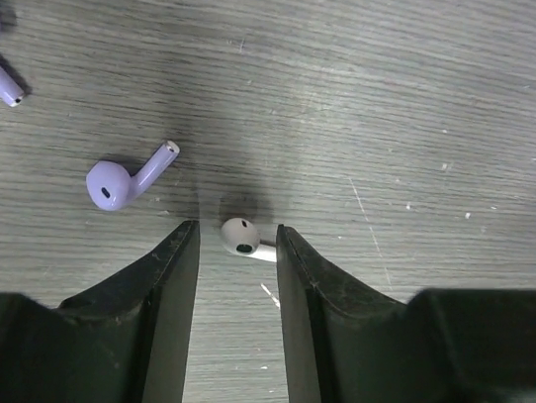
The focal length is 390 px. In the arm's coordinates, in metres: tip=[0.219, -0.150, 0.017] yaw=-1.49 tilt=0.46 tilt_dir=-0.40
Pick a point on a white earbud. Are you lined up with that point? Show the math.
White earbud: pixel (239, 235)
Where the gripper would land: (235, 228)
Offset right in the picture ≈ 0.002 m
Offset up in the picture ≈ -0.002 m
Picture right, in the arm's axes = (cos(yaw), sin(yaw)) = (cos(-1.49), sin(-1.49)) = (0.081, -0.997)
Picture up, in the arm's axes = (-sin(yaw), cos(yaw)) = (0.997, 0.081)
Move = offset right × picture right + offset up × picture up = 0.002 × (0.081, -0.997) + (-0.002) × (0.997, 0.081) = (-0.002, -0.002) m
Target = tip + move = (0.219, -0.150) + (-0.002, -0.002) = (0.217, -0.152) m
Distance to move = √((-0.002)² + (-0.002)²) = 0.003 m
Lined up (within 0.02 m)? 0.003 < 0.02, so yes
